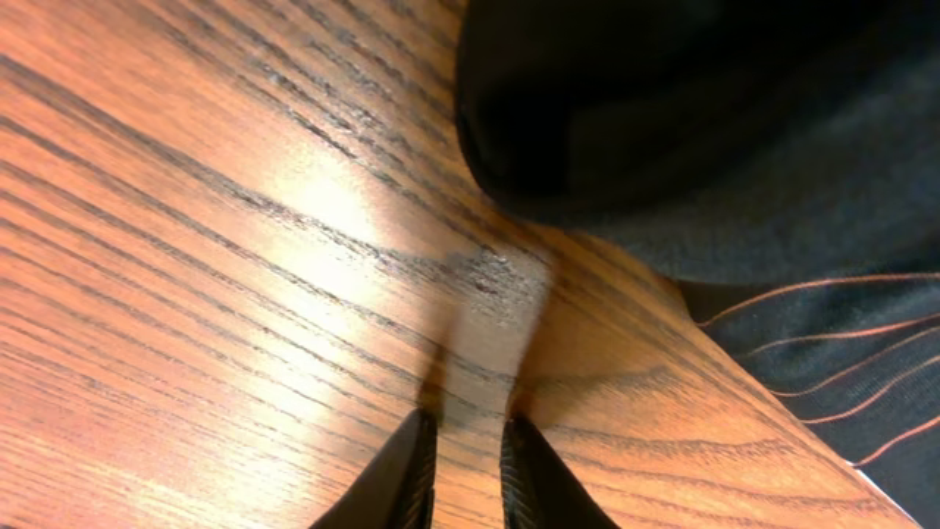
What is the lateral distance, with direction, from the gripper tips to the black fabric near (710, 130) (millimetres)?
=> 28 mm right
